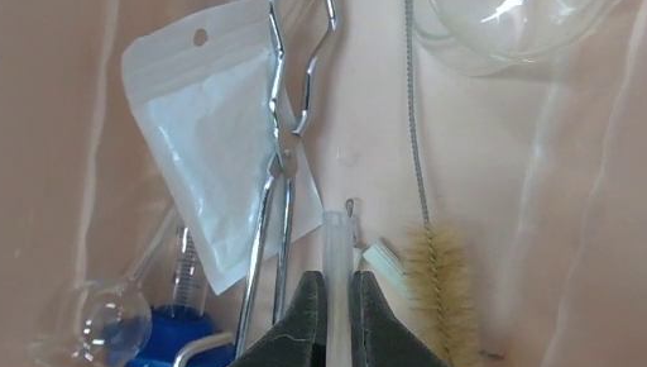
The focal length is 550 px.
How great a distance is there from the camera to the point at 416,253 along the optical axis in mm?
219

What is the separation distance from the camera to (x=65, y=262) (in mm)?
197

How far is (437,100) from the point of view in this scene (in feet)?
0.75

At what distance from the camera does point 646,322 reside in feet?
0.77

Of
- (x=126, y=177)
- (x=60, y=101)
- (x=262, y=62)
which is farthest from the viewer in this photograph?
(x=126, y=177)

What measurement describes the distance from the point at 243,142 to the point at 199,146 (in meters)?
0.02

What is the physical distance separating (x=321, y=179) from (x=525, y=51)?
9.8 centimetres

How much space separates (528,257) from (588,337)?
0.05 metres

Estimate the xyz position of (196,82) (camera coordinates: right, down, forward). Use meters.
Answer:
(-0.043, -0.034, 0.190)

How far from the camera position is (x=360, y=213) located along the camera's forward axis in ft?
0.77

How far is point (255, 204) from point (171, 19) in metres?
0.09

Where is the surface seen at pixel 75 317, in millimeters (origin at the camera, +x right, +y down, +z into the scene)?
(-90, 48, 199)

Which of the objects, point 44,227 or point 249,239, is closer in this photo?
point 44,227

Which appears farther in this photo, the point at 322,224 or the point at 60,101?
the point at 322,224

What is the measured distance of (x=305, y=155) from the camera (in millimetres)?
235

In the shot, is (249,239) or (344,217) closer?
(249,239)

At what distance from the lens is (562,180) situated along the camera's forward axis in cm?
22.6

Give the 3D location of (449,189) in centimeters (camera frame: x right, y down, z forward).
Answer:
(5.3, 0.3, 23.2)

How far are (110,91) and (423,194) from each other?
0.13m

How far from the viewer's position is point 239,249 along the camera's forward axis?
211mm

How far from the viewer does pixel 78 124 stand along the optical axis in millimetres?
192

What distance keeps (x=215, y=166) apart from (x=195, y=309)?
6.5 centimetres

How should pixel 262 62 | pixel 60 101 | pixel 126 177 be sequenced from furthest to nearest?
pixel 126 177 → pixel 262 62 → pixel 60 101
